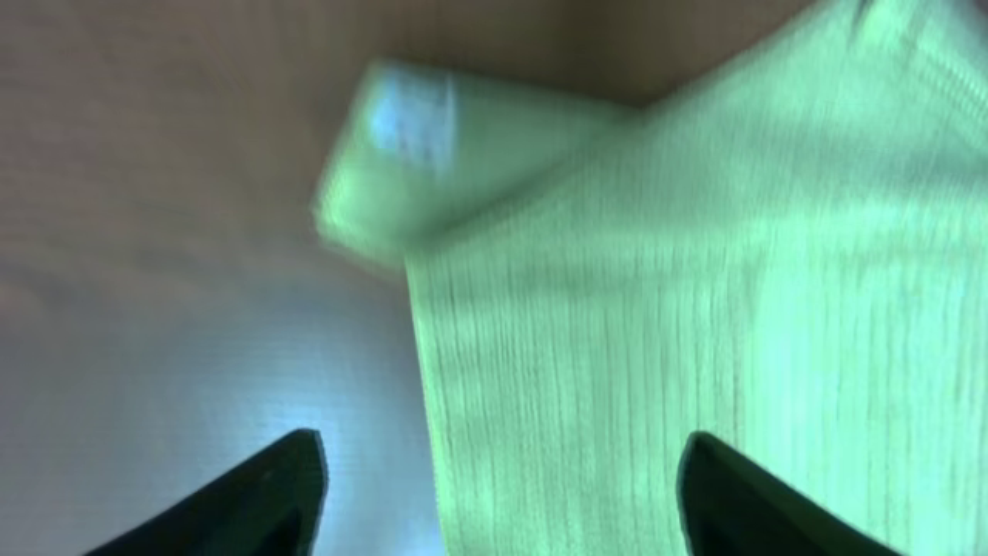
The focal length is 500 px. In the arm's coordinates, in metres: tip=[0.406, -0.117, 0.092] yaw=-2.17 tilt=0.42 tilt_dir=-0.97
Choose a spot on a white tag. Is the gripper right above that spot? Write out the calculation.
White tag: pixel (412, 121)
Where the gripper would land: (454, 348)
Gap right in the picture ≈ -0.016 m
Gap up in the picture ≈ 0.085 m
Picture right, in the arm's axes = (cos(yaw), sin(yaw)) = (cos(-2.17), sin(-2.17)) = (-0.564, -0.826)
Picture up, in the arm's axes = (-sin(yaw), cos(yaw)) = (0.826, -0.564)
Move = gap right × picture right + gap up × picture up = -0.016 × (-0.564, -0.826) + 0.085 × (0.826, -0.564) = (0.079, -0.035) m
Target = tip + move = (0.406, -0.117) + (0.079, -0.035) = (0.485, -0.152) m
Length of the move = √(0.079² + (-0.035)²) = 0.086 m
Lined up (within 0.02 m)? 0.086 ≥ 0.02, so no
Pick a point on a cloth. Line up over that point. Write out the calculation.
Cloth: pixel (718, 280)
Where the gripper would land: (454, 348)
Gap right in the picture ≈ 0.109 m
Gap up in the picture ≈ 0.026 m
Picture right, in the arm's axes = (cos(yaw), sin(yaw)) = (cos(-2.17), sin(-2.17)) = (-0.564, -0.826)
Picture up, in the arm's axes = (-sin(yaw), cos(yaw)) = (0.826, -0.564)
Move = gap right × picture right + gap up × picture up = 0.109 × (-0.564, -0.826) + 0.026 × (0.826, -0.564) = (-0.040, -0.105) m
Target = tip + move = (0.406, -0.117) + (-0.040, -0.105) = (0.366, -0.222) m
Length of the move = √((-0.040)² + (-0.105)²) = 0.112 m
Lined up already (within 0.02 m)? 0.112 ≥ 0.02, so no
